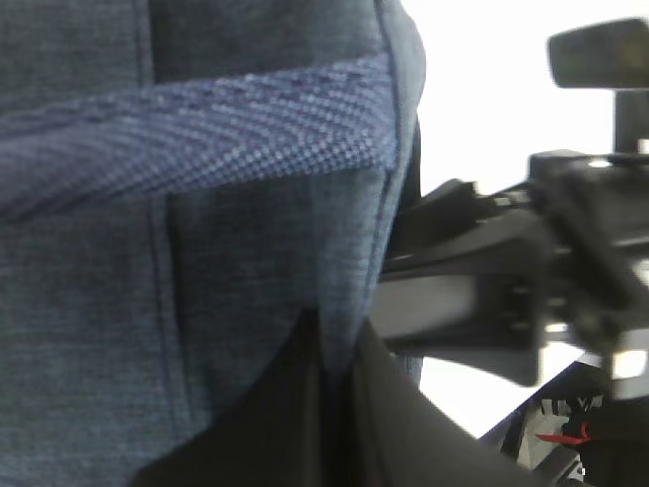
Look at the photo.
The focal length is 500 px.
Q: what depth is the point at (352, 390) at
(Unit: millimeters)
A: 85 mm.
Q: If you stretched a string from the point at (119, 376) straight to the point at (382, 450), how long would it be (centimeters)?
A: I get 8.1 cm.
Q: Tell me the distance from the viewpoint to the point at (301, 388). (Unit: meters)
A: About 0.082 m.
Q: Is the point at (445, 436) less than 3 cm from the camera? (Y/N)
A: N
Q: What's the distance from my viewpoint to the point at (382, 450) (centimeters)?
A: It's 6.4 cm away.
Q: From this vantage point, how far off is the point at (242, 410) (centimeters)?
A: Approximately 7.5 cm.
